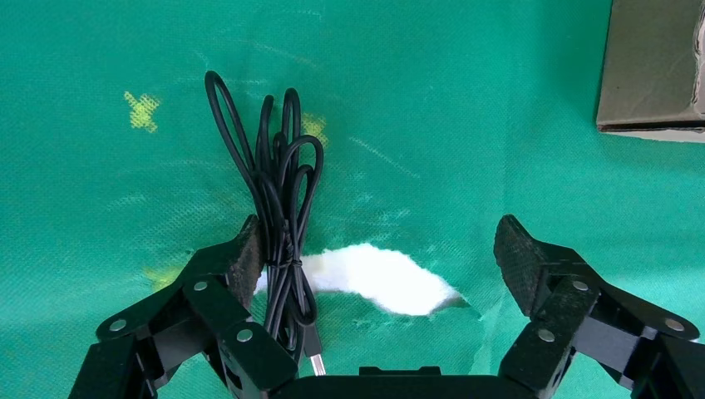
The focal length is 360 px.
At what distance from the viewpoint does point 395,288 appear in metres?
0.178

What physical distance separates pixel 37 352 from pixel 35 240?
0.153 ft

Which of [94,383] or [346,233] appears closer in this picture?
[94,383]

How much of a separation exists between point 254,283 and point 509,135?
5.41 inches

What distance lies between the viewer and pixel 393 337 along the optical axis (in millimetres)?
182

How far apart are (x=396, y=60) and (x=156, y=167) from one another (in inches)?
4.40

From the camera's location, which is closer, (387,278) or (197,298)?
(197,298)

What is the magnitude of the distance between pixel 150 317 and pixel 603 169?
0.219 m

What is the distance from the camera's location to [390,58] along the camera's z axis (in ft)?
0.527

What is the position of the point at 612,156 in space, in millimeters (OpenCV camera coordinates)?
(140, -25, 195)

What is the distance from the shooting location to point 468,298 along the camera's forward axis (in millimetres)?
188

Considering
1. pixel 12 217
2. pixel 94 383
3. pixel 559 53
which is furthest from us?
pixel 559 53

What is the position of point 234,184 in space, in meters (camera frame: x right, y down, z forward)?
(-0.051, -0.008, 0.154)

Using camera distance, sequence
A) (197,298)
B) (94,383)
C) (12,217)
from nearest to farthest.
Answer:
(94,383), (197,298), (12,217)

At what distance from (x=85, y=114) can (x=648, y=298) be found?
303mm

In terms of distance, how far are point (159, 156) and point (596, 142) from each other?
213 millimetres

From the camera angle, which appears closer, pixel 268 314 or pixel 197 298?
pixel 197 298

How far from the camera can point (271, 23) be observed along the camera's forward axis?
0.148 m

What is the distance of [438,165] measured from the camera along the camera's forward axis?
173 millimetres

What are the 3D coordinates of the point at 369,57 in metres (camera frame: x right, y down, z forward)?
(0.006, -0.064, 0.159)

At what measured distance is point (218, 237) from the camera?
0.511 ft

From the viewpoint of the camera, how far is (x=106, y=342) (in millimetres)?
81

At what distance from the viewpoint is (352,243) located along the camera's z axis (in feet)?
0.556
